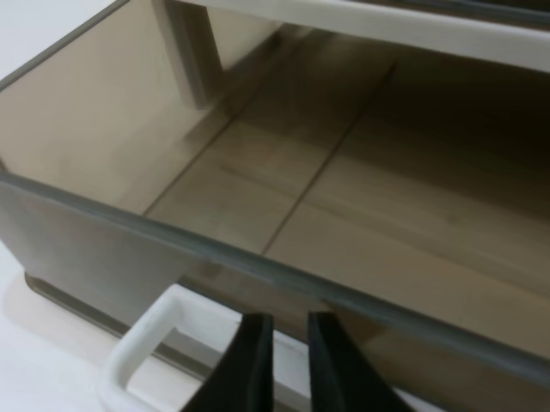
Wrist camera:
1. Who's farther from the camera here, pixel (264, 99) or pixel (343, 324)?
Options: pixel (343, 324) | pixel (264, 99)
pixel (264, 99)
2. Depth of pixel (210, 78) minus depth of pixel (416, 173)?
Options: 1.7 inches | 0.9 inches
1.7 inches
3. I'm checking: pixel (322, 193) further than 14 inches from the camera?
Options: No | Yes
No
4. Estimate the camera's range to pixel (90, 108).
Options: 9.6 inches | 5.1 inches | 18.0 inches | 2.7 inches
9.6 inches
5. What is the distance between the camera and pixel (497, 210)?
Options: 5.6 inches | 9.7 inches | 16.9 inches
9.7 inches
